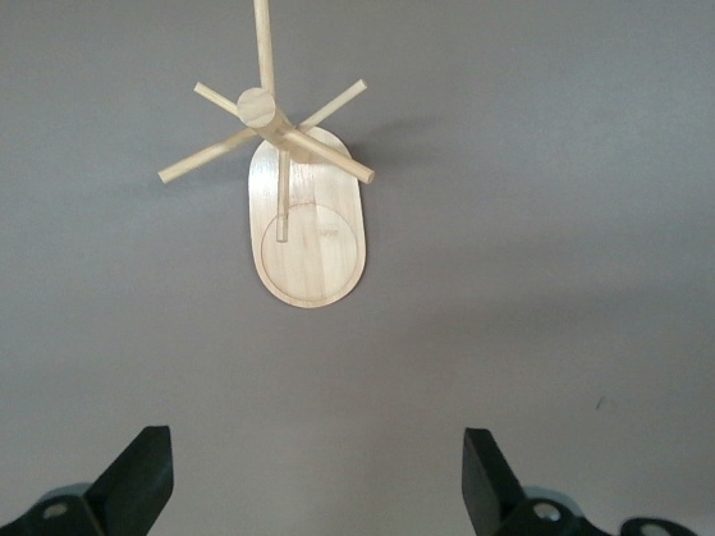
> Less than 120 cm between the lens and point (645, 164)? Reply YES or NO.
YES.
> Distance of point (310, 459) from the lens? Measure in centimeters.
Approximately 65.1 cm.
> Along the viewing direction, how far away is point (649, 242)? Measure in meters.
About 0.621 m from the camera.
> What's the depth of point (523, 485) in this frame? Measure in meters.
It's about 0.661 m away.
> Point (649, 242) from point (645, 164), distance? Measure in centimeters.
~9.6 cm
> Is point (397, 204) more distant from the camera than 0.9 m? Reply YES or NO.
NO.
